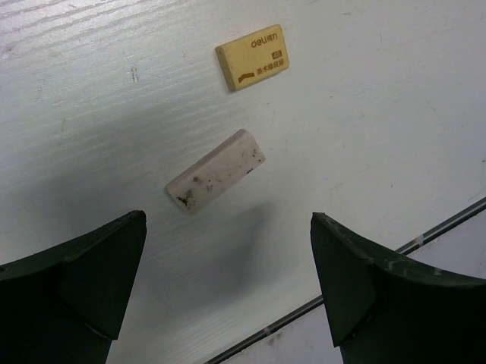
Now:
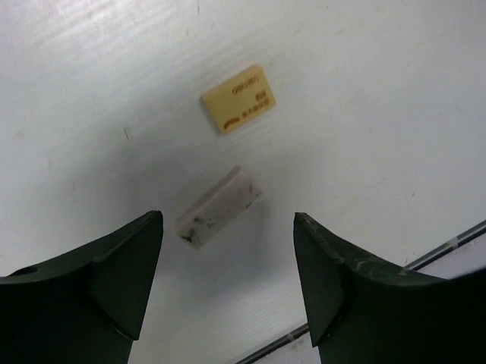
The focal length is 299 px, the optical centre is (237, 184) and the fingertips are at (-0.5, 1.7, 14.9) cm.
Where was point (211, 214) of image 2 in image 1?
[211, 175]
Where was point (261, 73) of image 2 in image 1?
[280, 32]
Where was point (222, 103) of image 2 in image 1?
[240, 54]
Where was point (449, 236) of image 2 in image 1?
[417, 234]
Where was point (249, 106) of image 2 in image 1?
[265, 63]
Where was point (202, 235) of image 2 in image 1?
[199, 198]
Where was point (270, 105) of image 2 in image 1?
[284, 66]
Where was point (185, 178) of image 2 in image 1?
[187, 137]
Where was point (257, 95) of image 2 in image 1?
[274, 53]
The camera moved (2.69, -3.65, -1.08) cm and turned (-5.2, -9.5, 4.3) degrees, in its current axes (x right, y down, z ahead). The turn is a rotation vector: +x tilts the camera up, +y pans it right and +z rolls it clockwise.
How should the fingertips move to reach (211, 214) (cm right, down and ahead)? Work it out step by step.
Match in image 1: (211, 175)
Lens distortion: small
Corrected for the turn = (211, 175) rotated by (5.2, 9.5, -4.3) degrees = (259, 148)
Disparity in y = 148 − 214 = -66 px
Pixels from centre = 148 − 184 = -36 px
Depth = (focal length × move down − pixels from centre × move ahead) ÷ disparity = (299 × (-3.65) − (-36) × (-1.08)) ÷ (-66) = (-1091.35 − 38.88) ÷ (-66) = -1130.23 ÷ (-66) = 17.1 cm
Right of the camera = (x − centre x) × depth ÷ focal length = (211 − 237) × 17.1 ÷ 299 = -1.5 cm
Down from the camera = (y − centre y) × depth ÷ focal length = (214 − 184) × 17.1 ÷ 299 = 1.7 cm
From the fingertips = (right, down, depth) − fingertips = (-1.5, 1.7, 17.1) − (-0.5, 1.7, 14.9) = (-1.0, 0.0, 2.2) cm
Would closing now pinch that exact spot? maybe
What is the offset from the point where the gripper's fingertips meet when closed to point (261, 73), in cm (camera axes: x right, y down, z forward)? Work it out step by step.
Match in image 1: (280, 32)
Lens distortion: small
Corrected for the turn = (280, 32) rotated by (5.2, 9.5, -4.3) degrees = (322, -16)
Disparity in y = -16 − 73 = -89 px
Pixels from centre = -16 − 184 = -200 px
Depth = (focal length × move down − pixels from centre × move ahead) ÷ disparity = (299 × (-3.65) − (-200) × (-1.08)) ÷ (-89) = (-1091.35 − 216) ÷ (-89) = -1307.35 ÷ (-89) = 14.7 cm
Right of the camera = (x − centre x) × depth ÷ focal length = (261 − 237) × 14.7 ÷ 299 = 1.2 cm
Down from the camera = (y − centre y) × depth ÷ focal length = (73 − 184) × 14.7 ÷ 299 = -5.5 cm
From the fingertips = (right, down, depth) − fingertips = (1.2, -5.5, 14.7) − (-0.5, 1.7, 14.9) = (1.7, -7.2, -0.2) cm
Would closing now pinch that exact spot? no
